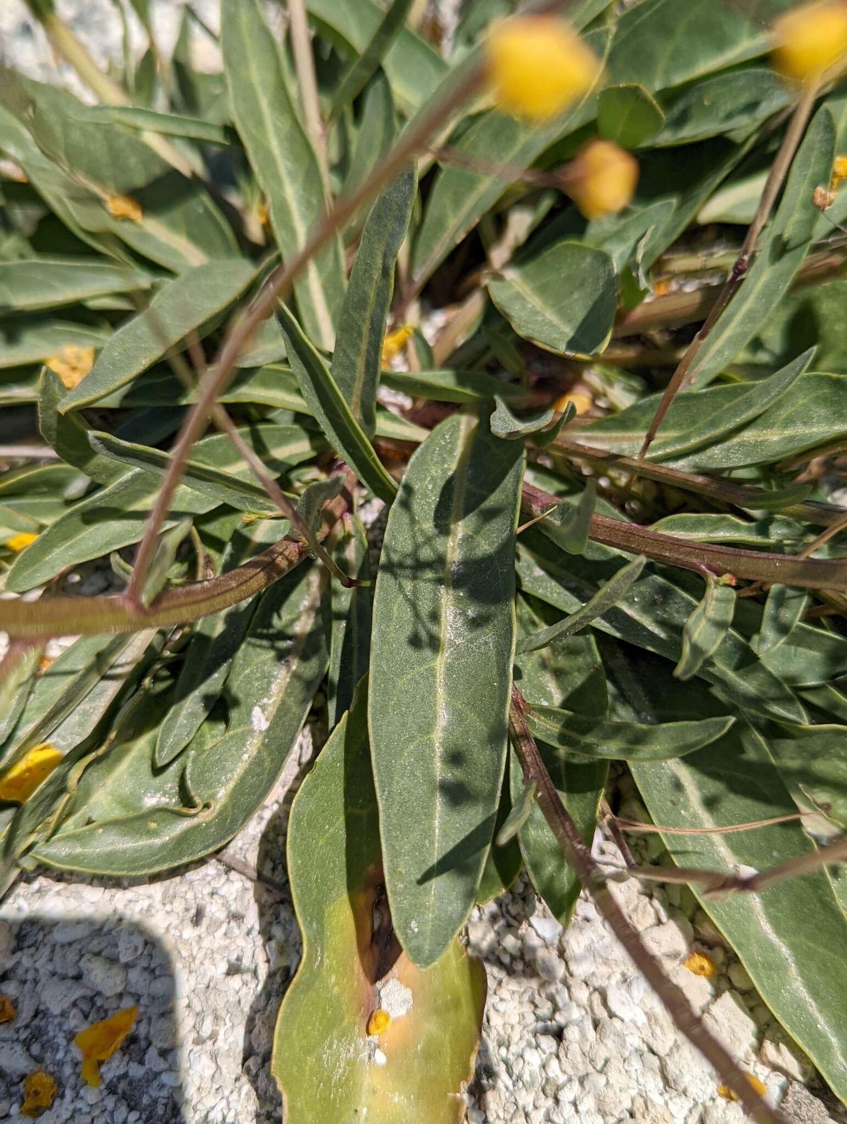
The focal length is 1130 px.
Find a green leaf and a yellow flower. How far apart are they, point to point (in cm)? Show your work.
Green leaf: pixel (442, 675), depth ≈ 17.7 cm
Yellow flower: pixel (539, 66), depth ≈ 9.4 cm
Gap across the image ≈ 5.9 cm
Depth gap = 17.7 - 9.4 = 8.3 cm
Distance = √(gap across the image² + depth gap²) = √(5.9² + 8.3²) = 10.2 cm
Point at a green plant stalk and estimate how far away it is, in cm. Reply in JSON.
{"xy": [270, 300], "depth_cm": 10.4}
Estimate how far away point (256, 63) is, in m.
0.205
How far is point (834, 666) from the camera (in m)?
0.189
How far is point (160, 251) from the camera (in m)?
0.219
